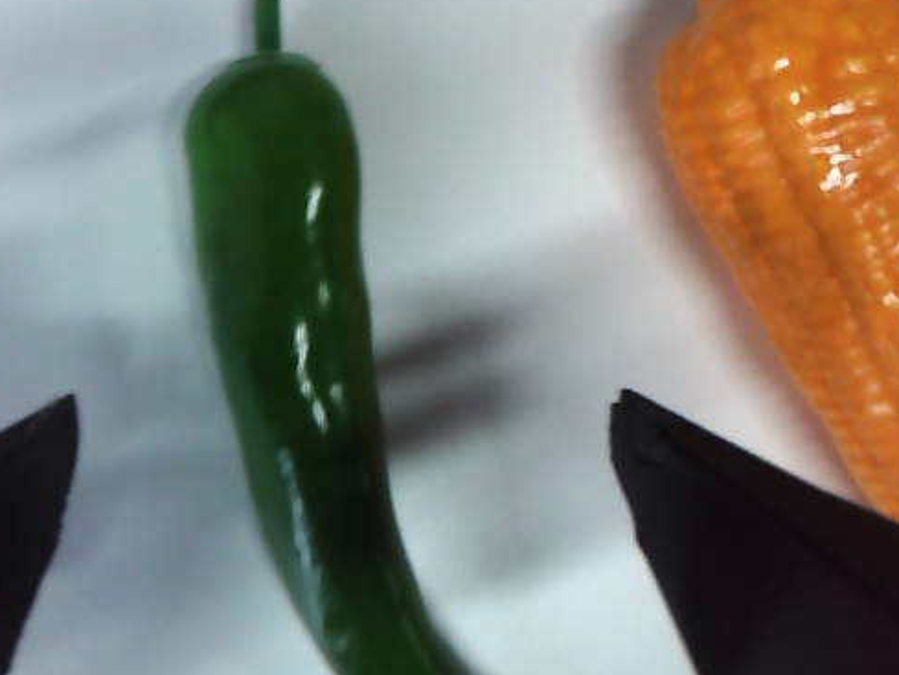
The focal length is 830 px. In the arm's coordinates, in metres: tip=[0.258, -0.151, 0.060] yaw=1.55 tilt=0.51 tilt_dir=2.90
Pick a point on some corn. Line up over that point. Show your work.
Corn: at (811, 197)
Spot straight below the gripper: (338, 417)
Error right in the image ≈ 0.080 m
Error up in the image ≈ 0.037 m
Image right, in the arm's axes = (cos(yaw), sin(yaw)) = (cos(1.55), sin(1.55)) = (0.021, 1.000)
Image up, in the arm's axes = (-sin(yaw), cos(yaw)) = (-1.000, 0.021)
Move = error right × image right + error up × image up = 0.080 × (0.021, 1.000) + 0.037 × (-1.000, 0.021) = (-0.035, 0.081) m
Target = tip + move = (0.258, -0.151) + (-0.035, 0.081) = (0.223, -0.070) m
Length of the move = √((-0.035)² + 0.081²) = 0.088 m
Lined up to begin with (within 0.02 m)? 0.088 ≥ 0.02, so no
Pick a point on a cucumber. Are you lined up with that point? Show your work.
Cucumber: at (298, 344)
Spot straight below the gripper: (338, 417)
Error right in the image ≈ -0.007 m
Error up in the image ≈ 0.012 m
Image right, in the arm's axes = (cos(yaw), sin(yaw)) = (cos(1.55), sin(1.55)) = (0.021, 1.000)
Image up, in the arm's axes = (-sin(yaw), cos(yaw)) = (-1.000, 0.021)
Move = error right × image right + error up × image up = -0.007 × (0.021, 1.000) + 0.012 × (-1.000, 0.021) = (-0.012, -0.007) m
Target = tip + move = (0.258, -0.151) + (-0.012, -0.007) = (0.246, -0.158) m
Length of the move = √((-0.012)² + (-0.007)²) = 0.014 m
Lined up (within 0.02 m)? 0.014 < 0.02, so yes
